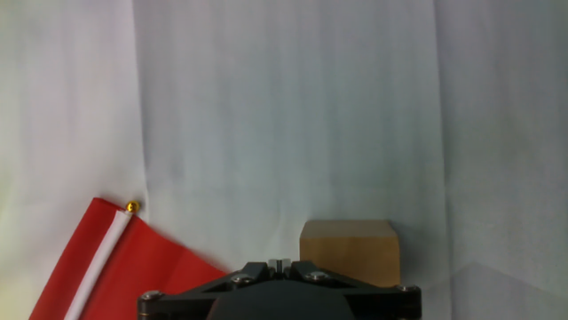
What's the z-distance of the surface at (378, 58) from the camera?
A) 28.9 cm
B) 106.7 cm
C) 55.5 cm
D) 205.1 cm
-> A)
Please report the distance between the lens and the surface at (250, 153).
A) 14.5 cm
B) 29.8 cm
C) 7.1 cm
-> B)
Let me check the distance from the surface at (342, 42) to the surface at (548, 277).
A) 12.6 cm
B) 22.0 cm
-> B)
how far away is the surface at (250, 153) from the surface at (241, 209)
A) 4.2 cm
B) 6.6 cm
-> A)
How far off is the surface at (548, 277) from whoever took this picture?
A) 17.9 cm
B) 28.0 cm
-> B)
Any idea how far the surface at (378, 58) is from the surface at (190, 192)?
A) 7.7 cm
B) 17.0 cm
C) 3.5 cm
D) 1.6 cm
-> B)
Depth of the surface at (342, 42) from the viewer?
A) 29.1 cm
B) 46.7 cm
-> A)
